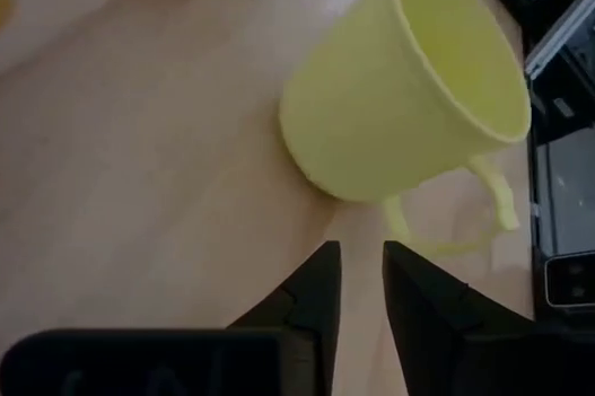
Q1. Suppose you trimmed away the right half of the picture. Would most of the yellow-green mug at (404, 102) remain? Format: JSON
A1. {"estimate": "no"}

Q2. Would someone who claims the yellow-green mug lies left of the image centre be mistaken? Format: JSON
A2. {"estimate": "yes"}

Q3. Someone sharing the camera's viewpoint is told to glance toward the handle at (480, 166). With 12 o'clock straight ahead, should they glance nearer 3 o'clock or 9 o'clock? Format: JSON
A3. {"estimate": "3 o'clock"}

